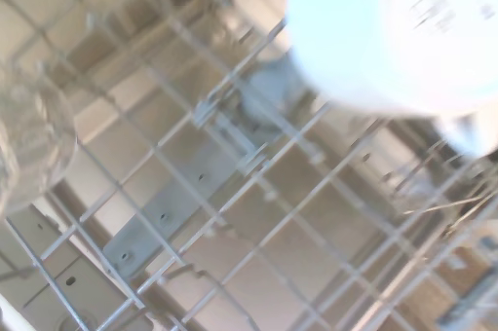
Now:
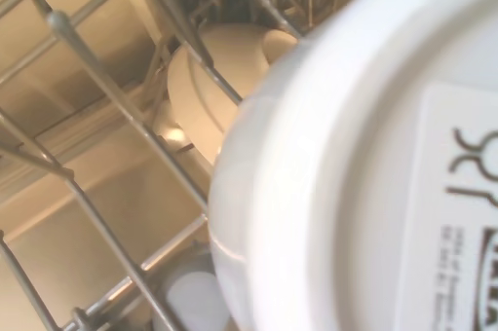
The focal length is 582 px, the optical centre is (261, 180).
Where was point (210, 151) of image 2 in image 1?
[267, 26]
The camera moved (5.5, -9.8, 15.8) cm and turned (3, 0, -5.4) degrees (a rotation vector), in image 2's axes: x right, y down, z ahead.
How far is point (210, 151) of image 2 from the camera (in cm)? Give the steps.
Match in image 1: (267, 26)
Lens distortion: small
Corrected for the turn = (267, 26) rotated by (-3, 0, 5.4) degrees = (280, 59)
Disparity in y = 59 - 151 = -92 px
Pixels from centre = 59 - 180 = -121 px
Depth = (focal length * move down - pixels from centre * move ahead) / disparity = (582 * (-9.8) - (-121) * 15.8) / (-92) = (-5703.6 - (-1911.8)) / (-92) = -3791.8 / (-92) = 41.2 cm
